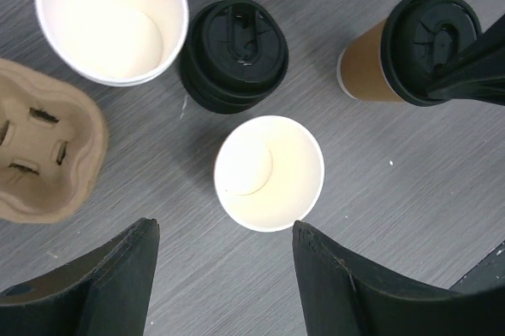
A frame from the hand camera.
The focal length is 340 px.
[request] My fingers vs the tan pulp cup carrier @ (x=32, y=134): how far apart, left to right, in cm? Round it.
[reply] 16 centimeters left
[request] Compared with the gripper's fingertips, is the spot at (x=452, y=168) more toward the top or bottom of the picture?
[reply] top
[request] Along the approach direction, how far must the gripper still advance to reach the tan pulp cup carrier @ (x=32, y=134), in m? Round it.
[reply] 0.12 meters
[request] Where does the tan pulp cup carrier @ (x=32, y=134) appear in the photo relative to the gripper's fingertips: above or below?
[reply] above
